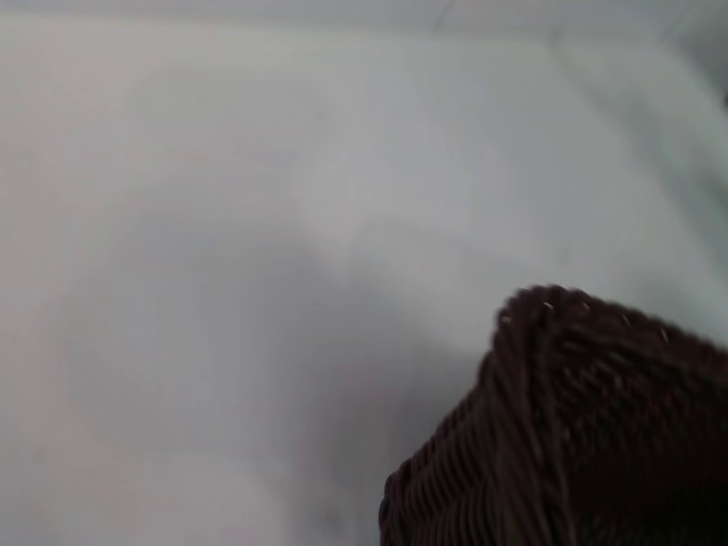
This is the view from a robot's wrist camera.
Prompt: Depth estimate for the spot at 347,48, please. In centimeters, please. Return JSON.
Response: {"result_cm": 47.0}

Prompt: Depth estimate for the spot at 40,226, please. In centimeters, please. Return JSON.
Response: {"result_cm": 28.9}

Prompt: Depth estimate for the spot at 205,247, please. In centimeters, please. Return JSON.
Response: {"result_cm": 32.0}

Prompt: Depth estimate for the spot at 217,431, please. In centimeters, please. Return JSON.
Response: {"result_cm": 27.2}

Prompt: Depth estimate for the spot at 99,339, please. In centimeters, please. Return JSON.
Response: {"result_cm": 27.2}

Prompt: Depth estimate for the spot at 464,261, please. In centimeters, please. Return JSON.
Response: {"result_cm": 39.9}

